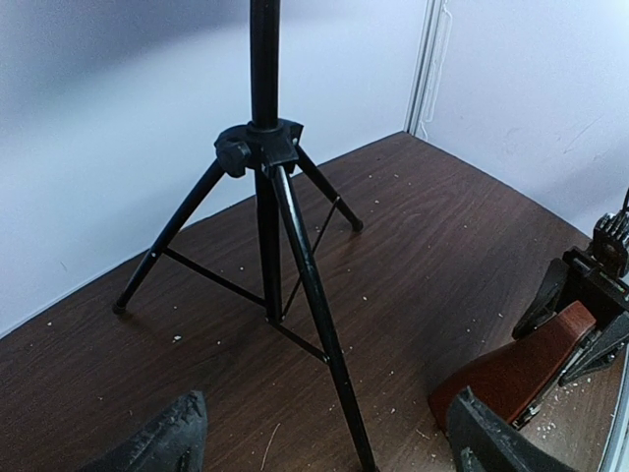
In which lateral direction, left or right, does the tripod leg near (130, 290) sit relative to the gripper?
left
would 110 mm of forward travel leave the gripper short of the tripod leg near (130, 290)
yes
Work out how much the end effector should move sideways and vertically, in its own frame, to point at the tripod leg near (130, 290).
left: 237 mm / down: 108 mm
